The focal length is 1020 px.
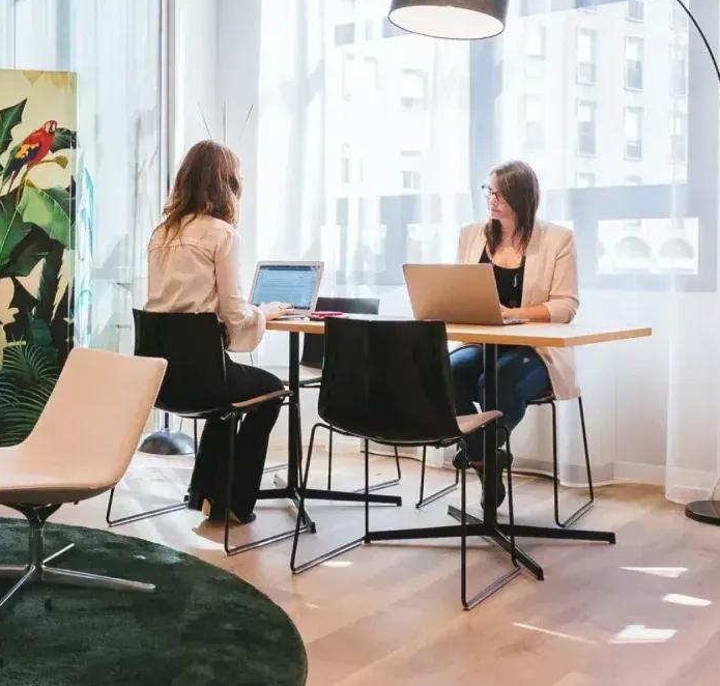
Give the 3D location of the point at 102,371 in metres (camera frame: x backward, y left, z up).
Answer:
(-2.96, 0.75, -0.08)

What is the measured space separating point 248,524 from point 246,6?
3140 mm

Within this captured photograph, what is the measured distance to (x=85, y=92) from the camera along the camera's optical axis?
506cm

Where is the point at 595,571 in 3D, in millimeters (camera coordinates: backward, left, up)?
(-3069, -711, -691)

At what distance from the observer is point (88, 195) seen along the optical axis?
4.96 meters

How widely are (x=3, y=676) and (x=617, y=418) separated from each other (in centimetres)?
284

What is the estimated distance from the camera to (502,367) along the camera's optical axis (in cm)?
348

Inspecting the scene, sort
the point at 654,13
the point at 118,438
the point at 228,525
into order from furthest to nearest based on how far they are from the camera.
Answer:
the point at 654,13 → the point at 228,525 → the point at 118,438

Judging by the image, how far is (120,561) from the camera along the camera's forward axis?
311 cm

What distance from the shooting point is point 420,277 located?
3.21 m

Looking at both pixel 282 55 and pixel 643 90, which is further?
pixel 282 55

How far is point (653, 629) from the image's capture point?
2.58 m

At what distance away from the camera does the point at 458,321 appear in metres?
3.19

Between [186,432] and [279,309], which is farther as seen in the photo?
[186,432]

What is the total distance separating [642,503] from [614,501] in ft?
0.35

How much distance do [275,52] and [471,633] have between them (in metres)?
3.66

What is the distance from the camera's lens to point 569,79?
14.1ft

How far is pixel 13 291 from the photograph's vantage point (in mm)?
4423

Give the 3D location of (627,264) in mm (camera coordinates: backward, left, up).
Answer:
(-4190, -1097, 321)

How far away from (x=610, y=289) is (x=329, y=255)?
1.52m

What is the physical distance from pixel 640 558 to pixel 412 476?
4.68ft

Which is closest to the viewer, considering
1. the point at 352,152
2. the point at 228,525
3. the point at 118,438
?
the point at 118,438

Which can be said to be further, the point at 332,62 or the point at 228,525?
the point at 332,62
